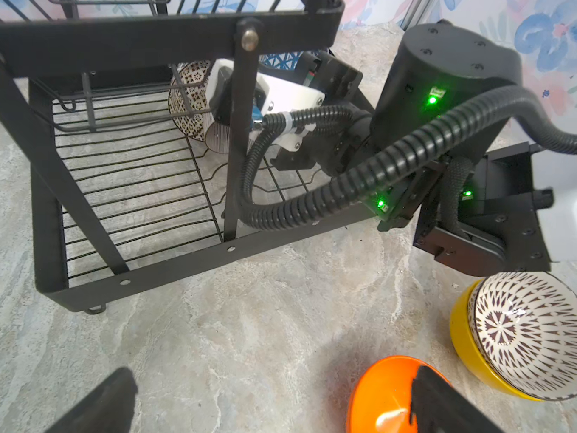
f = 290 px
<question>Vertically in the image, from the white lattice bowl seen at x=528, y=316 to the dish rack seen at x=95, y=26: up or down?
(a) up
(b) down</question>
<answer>a</answer>
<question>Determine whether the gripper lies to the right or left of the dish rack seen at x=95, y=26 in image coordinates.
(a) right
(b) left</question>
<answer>a</answer>
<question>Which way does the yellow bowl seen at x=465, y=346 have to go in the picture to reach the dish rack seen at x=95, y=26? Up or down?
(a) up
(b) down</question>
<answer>a</answer>
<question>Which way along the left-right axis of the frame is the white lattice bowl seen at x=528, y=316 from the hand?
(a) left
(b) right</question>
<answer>b</answer>
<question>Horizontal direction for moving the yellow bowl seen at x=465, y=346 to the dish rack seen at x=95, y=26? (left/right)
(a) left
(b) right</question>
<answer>a</answer>
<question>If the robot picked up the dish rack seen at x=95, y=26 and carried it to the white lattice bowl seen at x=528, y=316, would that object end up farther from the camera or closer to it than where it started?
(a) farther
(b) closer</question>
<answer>a</answer>
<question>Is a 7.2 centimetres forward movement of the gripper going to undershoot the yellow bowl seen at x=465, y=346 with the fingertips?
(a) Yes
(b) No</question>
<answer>a</answer>
